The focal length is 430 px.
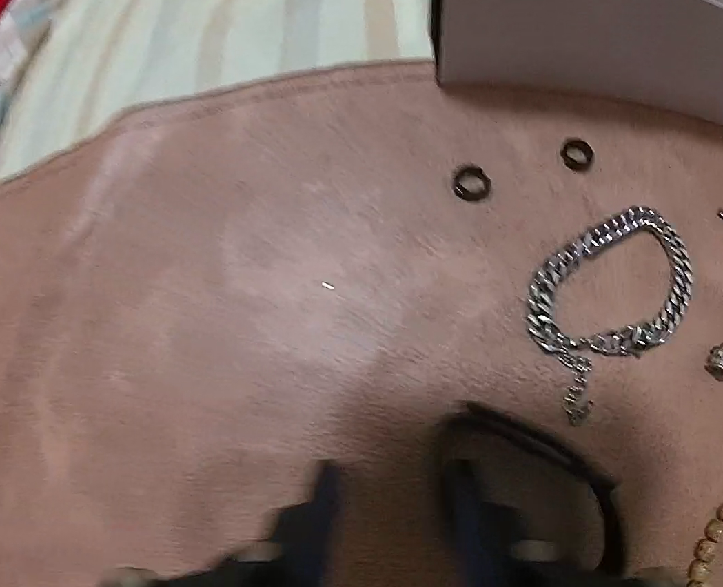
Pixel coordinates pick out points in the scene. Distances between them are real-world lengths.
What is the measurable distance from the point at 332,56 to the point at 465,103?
62 mm

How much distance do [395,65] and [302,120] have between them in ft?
0.151

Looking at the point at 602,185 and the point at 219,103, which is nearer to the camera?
the point at 602,185

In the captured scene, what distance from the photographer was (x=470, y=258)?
0.459 feet

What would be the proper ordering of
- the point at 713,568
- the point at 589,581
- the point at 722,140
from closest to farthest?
1. the point at 589,581
2. the point at 713,568
3. the point at 722,140

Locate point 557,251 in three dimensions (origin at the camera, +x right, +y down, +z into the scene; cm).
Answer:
(6.7, -1.6, 13.5)

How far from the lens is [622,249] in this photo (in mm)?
134

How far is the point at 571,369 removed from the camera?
12.7 cm

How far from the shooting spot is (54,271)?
0.531 feet

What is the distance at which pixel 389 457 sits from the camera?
12.9 cm

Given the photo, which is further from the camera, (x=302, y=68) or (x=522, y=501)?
(x=302, y=68)

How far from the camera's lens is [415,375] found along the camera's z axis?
0.133m

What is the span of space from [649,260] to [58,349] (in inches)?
9.68

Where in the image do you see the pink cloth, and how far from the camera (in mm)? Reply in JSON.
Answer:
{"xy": [183, 306], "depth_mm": 149}

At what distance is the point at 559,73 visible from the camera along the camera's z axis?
0.460 feet

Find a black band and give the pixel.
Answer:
[590, 479]

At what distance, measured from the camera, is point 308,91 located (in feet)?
0.536

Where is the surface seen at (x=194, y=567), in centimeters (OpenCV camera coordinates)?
(-6.7, 10.0, 12.7)

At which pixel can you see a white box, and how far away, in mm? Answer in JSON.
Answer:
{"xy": [597, 31], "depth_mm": 112}

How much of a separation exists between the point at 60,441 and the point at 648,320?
0.244 metres
